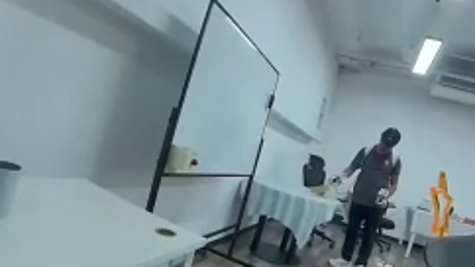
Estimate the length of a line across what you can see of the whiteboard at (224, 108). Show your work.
Real span ≈ 84.9 cm
Edges: (206, 174), (245, 36)
Apparent span = √((245 - 206)² + (174 - 36)²) = 143 px
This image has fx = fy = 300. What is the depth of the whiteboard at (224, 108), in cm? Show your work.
Depth = focal length × real span / apparent span = 300 × 84.9 / 143 = 178.1 cm
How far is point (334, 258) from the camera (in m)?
3.178
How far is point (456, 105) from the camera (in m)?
4.414
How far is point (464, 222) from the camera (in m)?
3.651
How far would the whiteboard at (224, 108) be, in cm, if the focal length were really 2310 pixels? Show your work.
Depth = focal length × real span / apparent span = 2310 × 84.9 / 143 = 1371.5 cm
